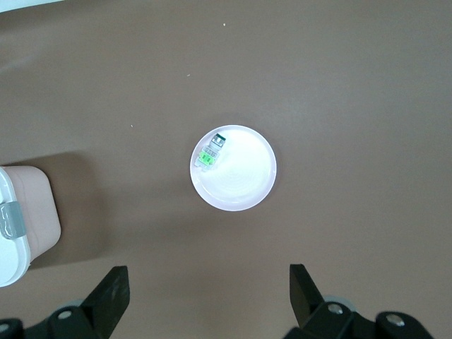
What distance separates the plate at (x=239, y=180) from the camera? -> 24 inches
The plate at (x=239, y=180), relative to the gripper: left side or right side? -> Right
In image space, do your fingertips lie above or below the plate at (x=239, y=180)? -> Below
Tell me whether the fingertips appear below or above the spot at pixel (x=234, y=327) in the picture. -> Above
